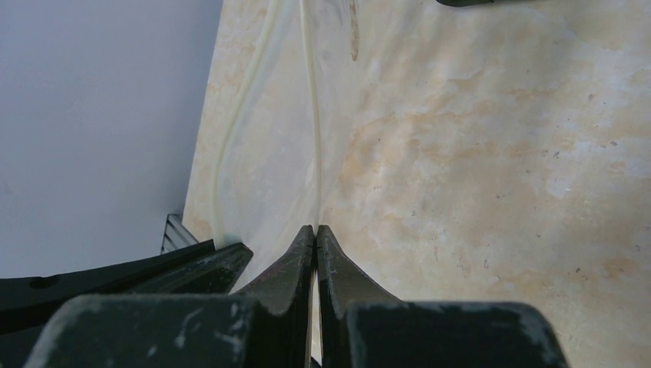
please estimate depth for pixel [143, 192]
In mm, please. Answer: 620
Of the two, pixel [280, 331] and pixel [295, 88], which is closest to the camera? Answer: pixel [280, 331]
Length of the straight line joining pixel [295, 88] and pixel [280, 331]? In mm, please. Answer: 385
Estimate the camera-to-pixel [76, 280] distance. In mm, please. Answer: 132
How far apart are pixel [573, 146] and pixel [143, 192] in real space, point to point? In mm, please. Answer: 650
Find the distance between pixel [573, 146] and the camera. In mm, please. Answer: 207
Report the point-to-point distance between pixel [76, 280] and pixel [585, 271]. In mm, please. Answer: 267
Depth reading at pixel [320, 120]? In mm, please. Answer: 370
